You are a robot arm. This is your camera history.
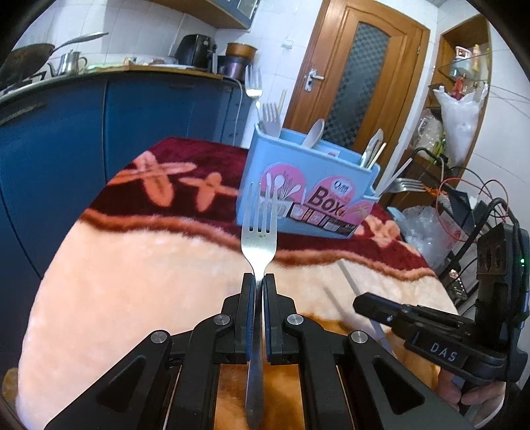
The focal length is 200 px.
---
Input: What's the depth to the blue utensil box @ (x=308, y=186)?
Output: 8.8 inches
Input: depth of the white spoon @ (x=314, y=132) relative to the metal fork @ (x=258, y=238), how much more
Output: 3.4 inches
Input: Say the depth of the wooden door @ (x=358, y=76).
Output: 40.0 inches
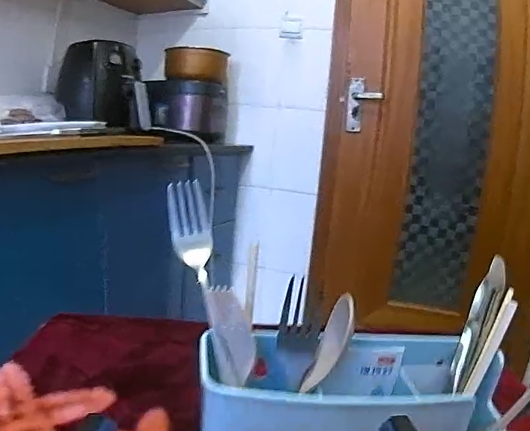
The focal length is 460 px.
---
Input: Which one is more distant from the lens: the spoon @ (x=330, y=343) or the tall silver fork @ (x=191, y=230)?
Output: The tall silver fork
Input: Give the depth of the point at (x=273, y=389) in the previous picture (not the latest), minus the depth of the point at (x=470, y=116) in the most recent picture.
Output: -49.5 inches
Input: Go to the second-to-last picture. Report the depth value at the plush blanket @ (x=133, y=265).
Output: 6.4 inches
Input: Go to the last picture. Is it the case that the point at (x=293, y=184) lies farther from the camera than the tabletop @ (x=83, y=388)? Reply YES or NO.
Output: YES
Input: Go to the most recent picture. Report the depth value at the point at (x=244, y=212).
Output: 67.1 inches
